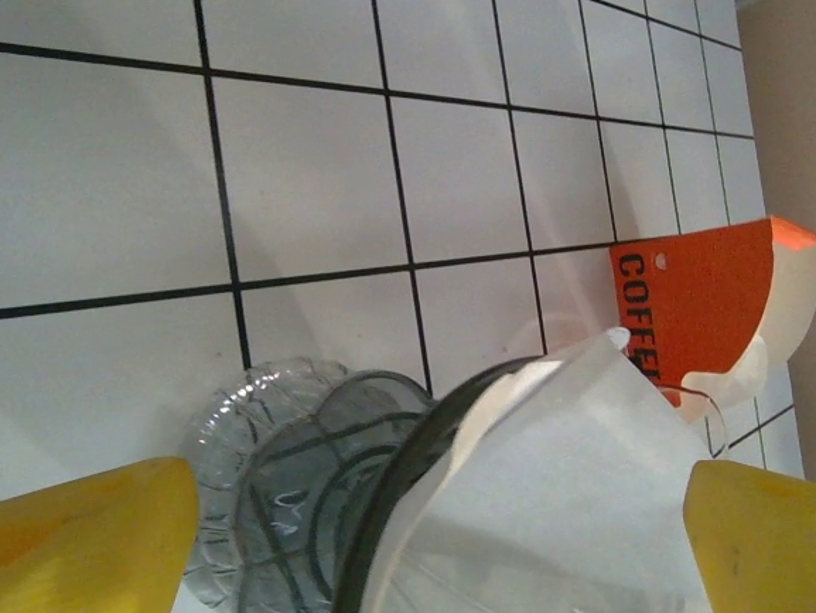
Q1. I need to center on the coffee filter at (x=549, y=506). Shift left or right? Reply in plain English.
A1. My answer: right.

Q2. Along the tool's pointing axis, how far past the tip is the coffee filter at (x=549, y=506)? Roughly is fine. Reply in plain English.
A2. 39 millimetres from the fingertips.

